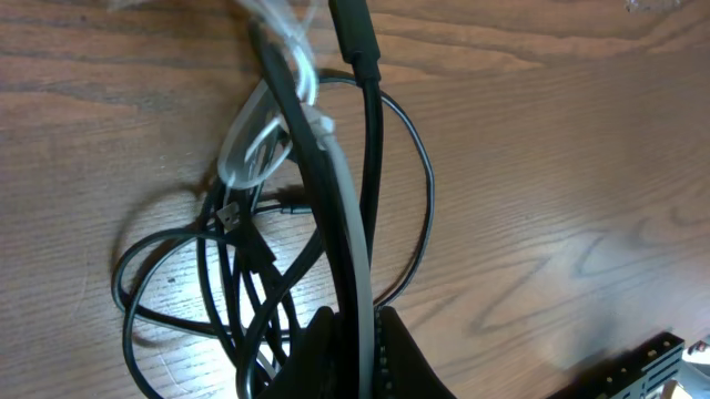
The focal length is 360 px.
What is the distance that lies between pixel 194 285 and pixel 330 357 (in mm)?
168

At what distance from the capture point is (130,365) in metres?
0.206

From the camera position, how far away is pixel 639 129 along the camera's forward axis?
14.38 inches

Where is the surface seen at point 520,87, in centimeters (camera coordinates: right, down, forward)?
(12.9, -9.0, 28.4)

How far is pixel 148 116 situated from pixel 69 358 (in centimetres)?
14.0

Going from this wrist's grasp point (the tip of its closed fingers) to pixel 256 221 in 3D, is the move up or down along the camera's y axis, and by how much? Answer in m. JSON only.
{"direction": "up", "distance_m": 0.021}

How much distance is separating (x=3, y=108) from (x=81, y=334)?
0.394 ft

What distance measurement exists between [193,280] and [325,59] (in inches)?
6.04

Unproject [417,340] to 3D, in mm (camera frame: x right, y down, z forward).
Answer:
(51, 120, 305)

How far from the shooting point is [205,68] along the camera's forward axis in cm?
18.9

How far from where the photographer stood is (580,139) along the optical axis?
13.00 inches

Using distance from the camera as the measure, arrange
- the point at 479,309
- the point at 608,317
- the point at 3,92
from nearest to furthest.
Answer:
the point at 3,92
the point at 479,309
the point at 608,317

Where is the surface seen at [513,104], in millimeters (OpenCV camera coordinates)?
(123, -76, 285)

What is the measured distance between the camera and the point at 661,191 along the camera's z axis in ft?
1.357

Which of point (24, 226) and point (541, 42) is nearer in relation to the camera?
point (24, 226)

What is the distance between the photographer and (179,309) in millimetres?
214

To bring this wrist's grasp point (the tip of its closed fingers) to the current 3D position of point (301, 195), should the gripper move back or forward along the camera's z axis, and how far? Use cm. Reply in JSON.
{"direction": "forward", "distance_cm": 13.3}

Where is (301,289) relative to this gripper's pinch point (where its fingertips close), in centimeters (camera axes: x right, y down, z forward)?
(-3.8, 2.7, 15.1)

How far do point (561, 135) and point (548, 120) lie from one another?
0.079 feet

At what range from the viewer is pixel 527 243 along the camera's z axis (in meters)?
0.335

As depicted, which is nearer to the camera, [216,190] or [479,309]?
[216,190]

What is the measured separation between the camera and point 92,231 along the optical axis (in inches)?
7.29

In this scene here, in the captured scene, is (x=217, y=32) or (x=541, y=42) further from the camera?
(x=541, y=42)

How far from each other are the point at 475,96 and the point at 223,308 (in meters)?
0.228

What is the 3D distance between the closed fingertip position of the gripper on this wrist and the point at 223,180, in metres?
0.139

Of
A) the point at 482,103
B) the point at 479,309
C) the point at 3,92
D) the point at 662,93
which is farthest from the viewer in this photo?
the point at 662,93

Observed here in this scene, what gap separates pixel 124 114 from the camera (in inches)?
7.03
